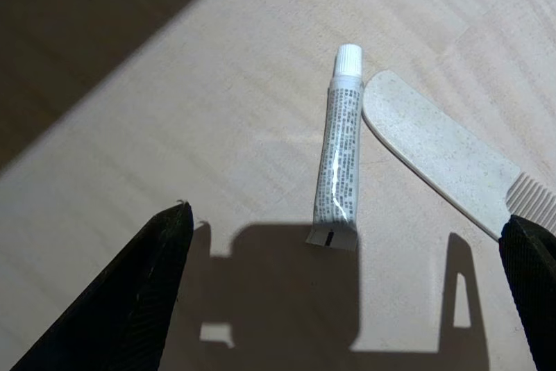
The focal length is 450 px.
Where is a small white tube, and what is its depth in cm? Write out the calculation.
Position in the image: (337, 149)
Edge pixels: (331, 247), (339, 47)
Size in the image = √((339 - 331)² + (247 - 47)²) = 200 px
Physical size ≈ 7.1 cm
Depth = focal length · physical size / size in the image = 450 · 7.1 / 200 = 16.0 cm
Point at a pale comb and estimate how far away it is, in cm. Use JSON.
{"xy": [532, 204], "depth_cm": 16.3}
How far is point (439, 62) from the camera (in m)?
0.165
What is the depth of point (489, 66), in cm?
16.5
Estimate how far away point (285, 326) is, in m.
0.160
